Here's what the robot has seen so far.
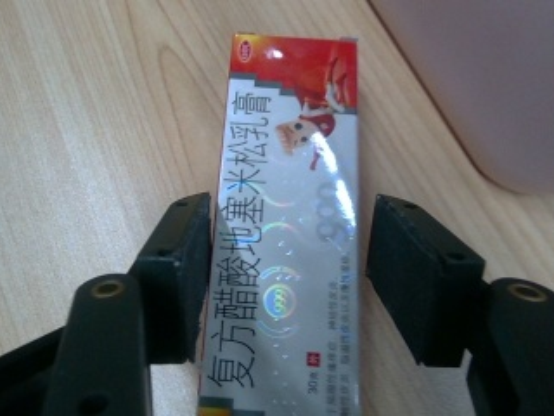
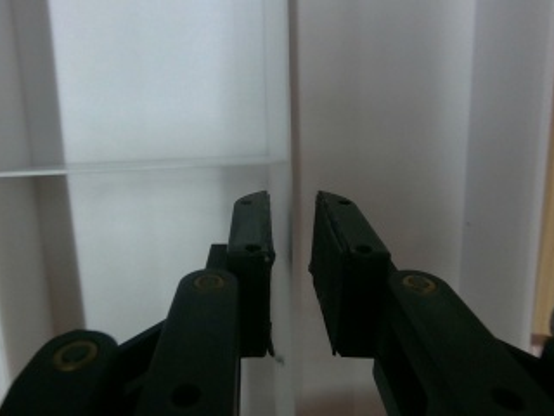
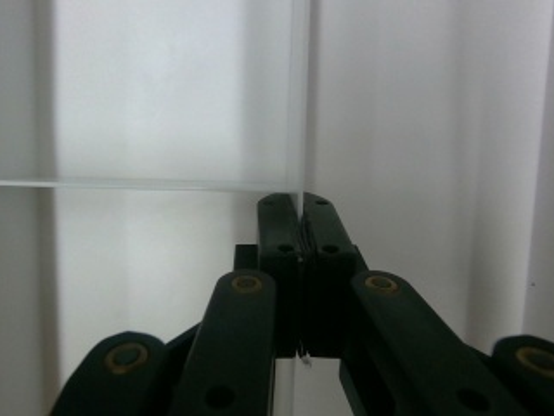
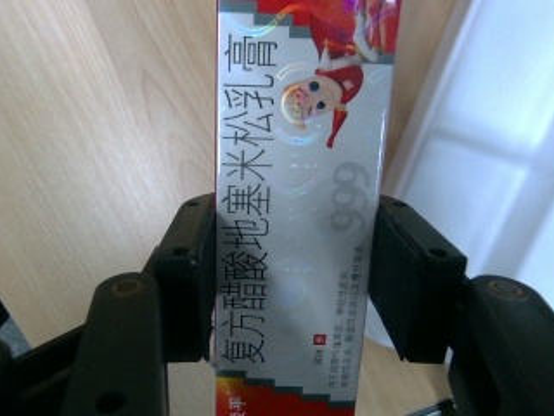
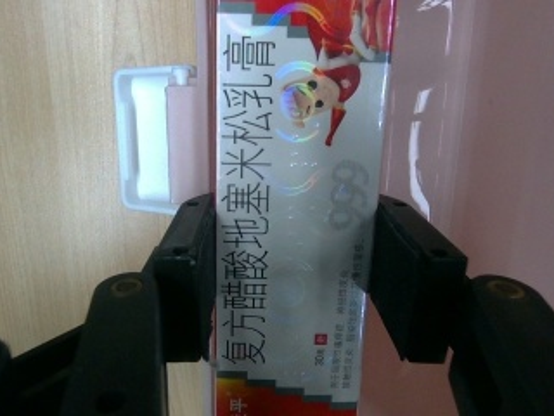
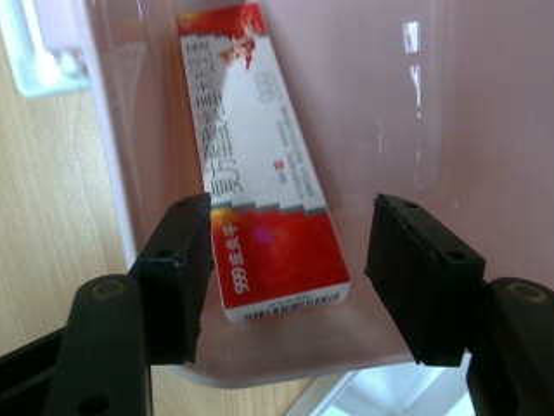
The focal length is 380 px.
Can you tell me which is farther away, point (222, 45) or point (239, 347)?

point (222, 45)

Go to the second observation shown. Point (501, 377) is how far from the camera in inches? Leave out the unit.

2.0

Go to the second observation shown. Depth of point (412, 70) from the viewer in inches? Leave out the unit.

6.9

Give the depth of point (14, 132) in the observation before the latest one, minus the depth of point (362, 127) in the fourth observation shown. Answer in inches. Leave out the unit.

4.8

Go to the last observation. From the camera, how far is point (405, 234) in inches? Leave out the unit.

3.4

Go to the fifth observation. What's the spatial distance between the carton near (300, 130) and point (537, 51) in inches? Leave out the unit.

8.4

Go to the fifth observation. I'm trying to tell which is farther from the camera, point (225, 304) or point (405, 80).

point (405, 80)

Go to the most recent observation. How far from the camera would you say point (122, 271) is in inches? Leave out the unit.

8.9

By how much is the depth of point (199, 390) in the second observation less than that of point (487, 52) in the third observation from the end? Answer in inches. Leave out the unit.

5.8

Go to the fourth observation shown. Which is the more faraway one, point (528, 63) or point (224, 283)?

point (528, 63)

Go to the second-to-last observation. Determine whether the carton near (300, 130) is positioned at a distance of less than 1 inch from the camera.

No

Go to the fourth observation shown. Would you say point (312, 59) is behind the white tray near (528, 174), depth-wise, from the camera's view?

No

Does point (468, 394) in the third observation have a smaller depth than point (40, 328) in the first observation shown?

Yes

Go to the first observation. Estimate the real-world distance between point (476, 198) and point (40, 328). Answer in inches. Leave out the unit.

5.9

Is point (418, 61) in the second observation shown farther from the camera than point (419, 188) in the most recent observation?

No

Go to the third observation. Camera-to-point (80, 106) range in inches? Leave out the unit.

6.7

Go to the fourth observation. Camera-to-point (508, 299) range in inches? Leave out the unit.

2.7

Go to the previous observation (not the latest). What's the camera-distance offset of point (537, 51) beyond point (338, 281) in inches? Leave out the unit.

5.1

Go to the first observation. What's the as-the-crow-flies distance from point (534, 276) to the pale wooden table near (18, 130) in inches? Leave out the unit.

7.3

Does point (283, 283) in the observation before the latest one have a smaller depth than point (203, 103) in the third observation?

Yes

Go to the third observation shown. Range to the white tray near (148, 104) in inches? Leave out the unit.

6.7

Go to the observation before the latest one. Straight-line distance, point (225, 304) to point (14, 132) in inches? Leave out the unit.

7.7

